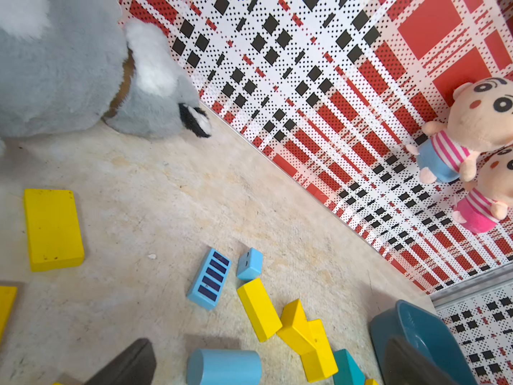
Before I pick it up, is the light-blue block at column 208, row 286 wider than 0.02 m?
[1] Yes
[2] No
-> 1
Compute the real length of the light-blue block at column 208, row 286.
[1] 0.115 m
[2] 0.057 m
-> 2
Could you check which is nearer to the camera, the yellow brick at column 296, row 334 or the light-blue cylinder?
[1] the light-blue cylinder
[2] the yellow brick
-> 1
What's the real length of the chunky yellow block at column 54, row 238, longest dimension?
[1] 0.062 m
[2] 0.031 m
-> 1
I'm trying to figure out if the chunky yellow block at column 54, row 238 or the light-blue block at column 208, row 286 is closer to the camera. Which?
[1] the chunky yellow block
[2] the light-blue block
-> 1
